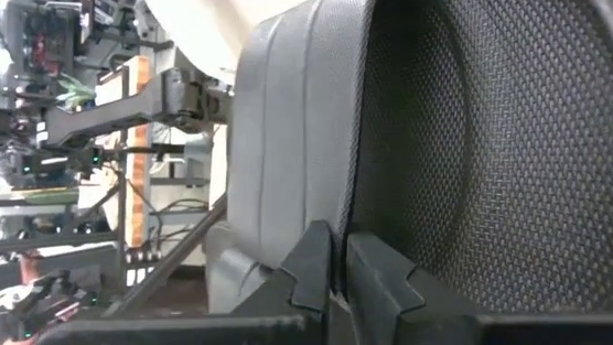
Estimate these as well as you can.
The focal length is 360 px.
Relative to the camera, the spot at (327, 215) sits at a depth of 12.2cm.
As the crow flies, the spot at (138, 250) to the spot at (146, 305) is 106.5cm.
The camera sees the spot at (592, 105) at a depth of 10.0cm.
The segment joining the spot at (592, 105) and the spot at (501, 332) has a length of 9.8cm.
In the comparison between the spot at (138, 250) and the spot at (501, 332), the closer to the camera is the spot at (501, 332).
Between the spot at (292, 66) and the spot at (127, 200), the one more in the foreground is the spot at (292, 66).
